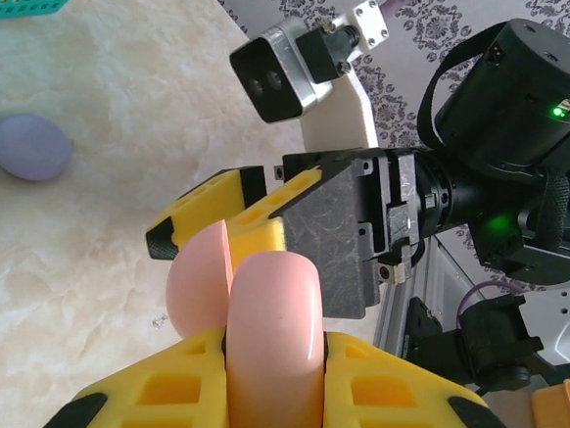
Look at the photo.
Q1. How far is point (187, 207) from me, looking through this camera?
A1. 194 millimetres

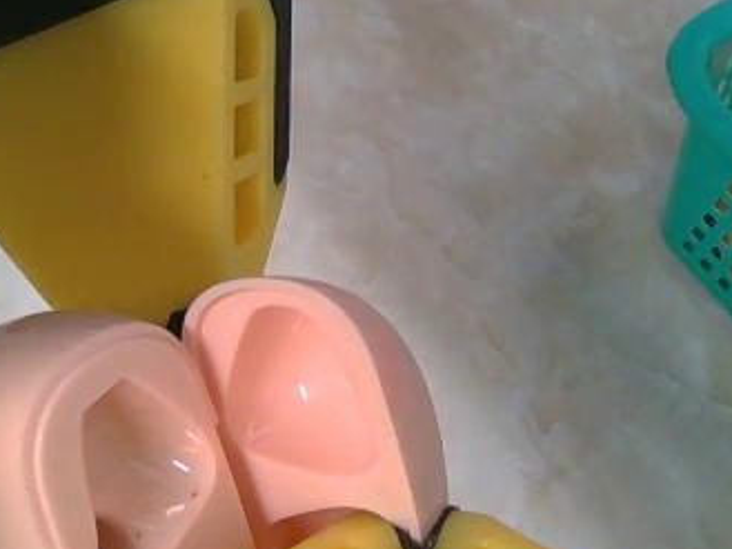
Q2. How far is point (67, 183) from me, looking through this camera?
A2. 125 millimetres

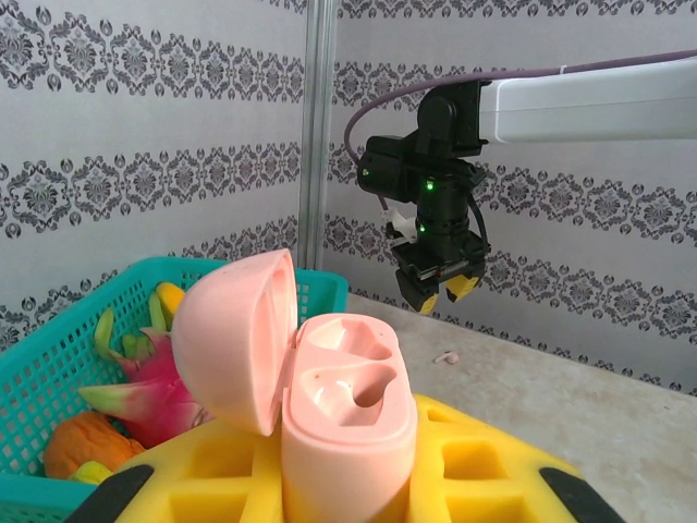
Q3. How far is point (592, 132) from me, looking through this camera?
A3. 344 millimetres

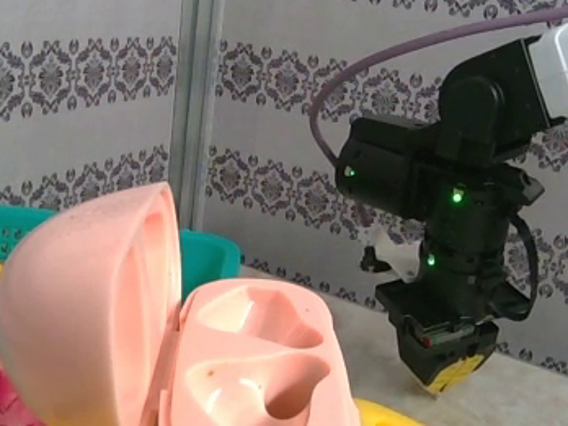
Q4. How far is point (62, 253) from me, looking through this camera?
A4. 65 millimetres

